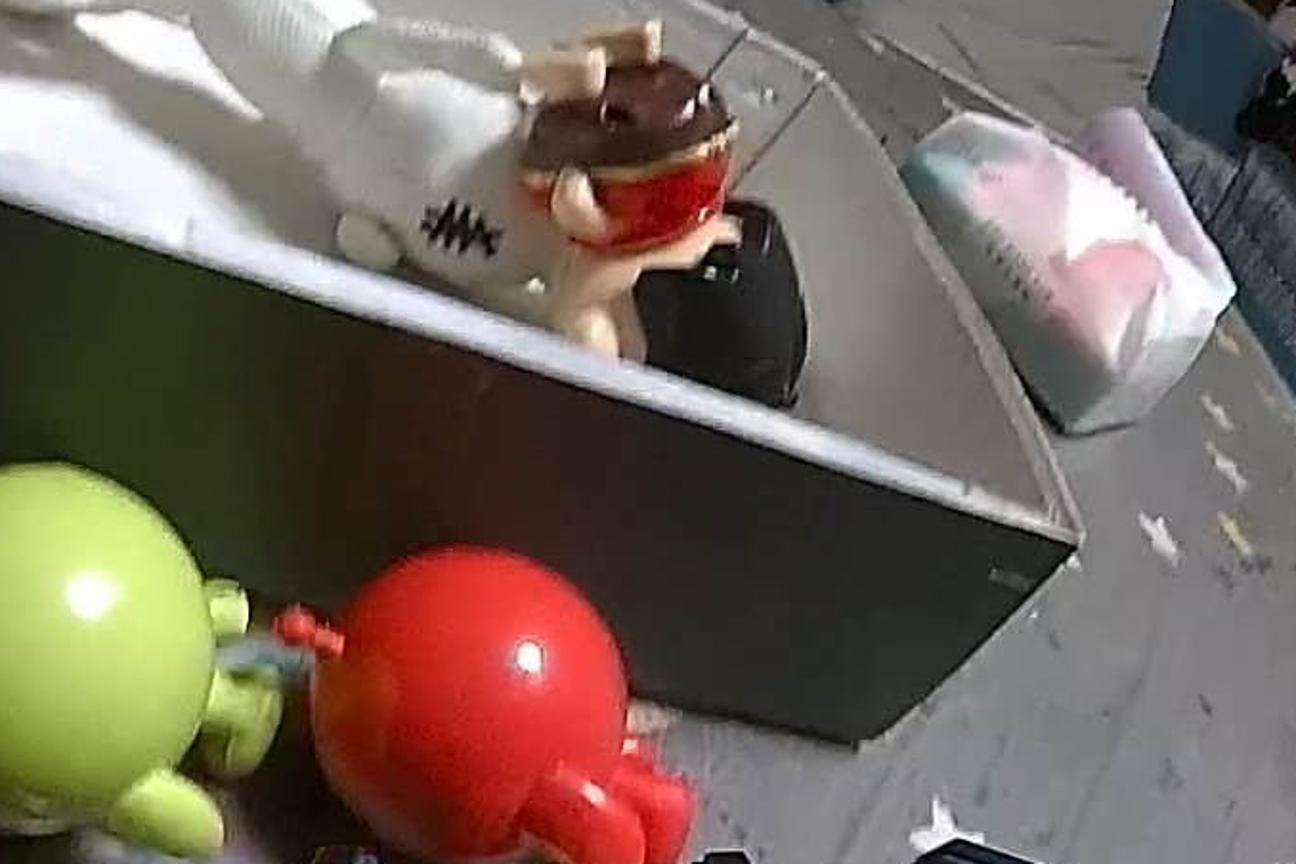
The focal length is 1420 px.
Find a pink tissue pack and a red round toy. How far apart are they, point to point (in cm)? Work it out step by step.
Pink tissue pack: at (1073, 255), depth ≈ 47.7 cm
Red round toy: at (482, 702), depth ≈ 20.1 cm
Difference across the image ≈ 23.5 cm
Depth difference = 47.7 − 20.1 = 27.6 cm
Straight-line distance = √(difference across the image² + depth difference²) = √(23.5² + 27.6²) = 36.2 cm
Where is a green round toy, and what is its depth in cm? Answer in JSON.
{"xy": [43, 652], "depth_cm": 16.6}
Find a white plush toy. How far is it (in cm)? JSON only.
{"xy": [316, 54], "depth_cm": 29.5}
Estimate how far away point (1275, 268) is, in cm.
215.8
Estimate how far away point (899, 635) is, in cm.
28.0
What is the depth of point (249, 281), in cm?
18.8
